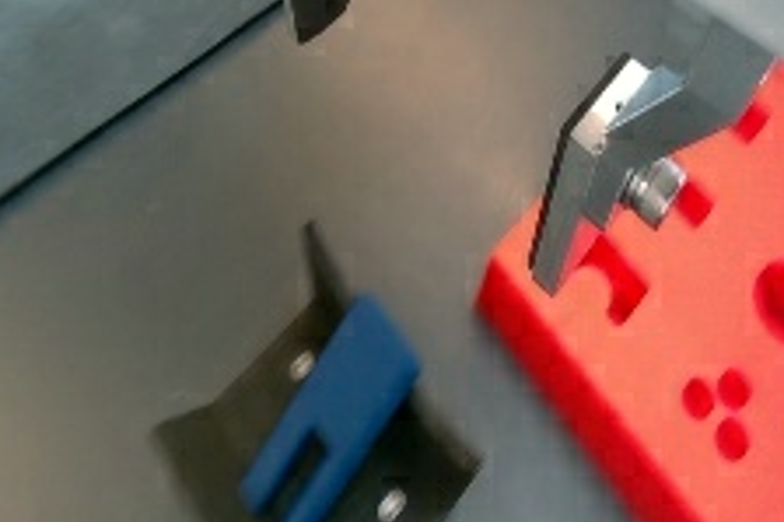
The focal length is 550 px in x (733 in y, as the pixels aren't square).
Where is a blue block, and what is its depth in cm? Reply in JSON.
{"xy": [355, 387], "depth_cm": 25.4}
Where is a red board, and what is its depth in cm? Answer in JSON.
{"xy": [705, 362], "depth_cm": 28.2}
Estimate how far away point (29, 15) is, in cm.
34.1
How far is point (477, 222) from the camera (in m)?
0.362
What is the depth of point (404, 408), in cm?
26.8
